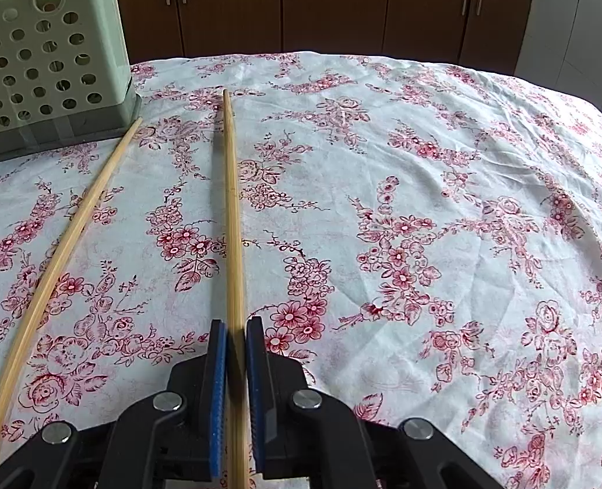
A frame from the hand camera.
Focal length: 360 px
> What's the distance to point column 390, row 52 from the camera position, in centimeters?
It's about 130.3 centimeters away.
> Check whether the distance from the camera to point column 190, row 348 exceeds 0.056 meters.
Yes.
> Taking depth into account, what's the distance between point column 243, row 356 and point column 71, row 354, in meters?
About 0.068 meters, straight-line.
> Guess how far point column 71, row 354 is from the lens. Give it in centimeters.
11.4 centimeters or so.
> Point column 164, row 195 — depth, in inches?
Somewhere near 6.9 inches.
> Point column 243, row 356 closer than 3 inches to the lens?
No.
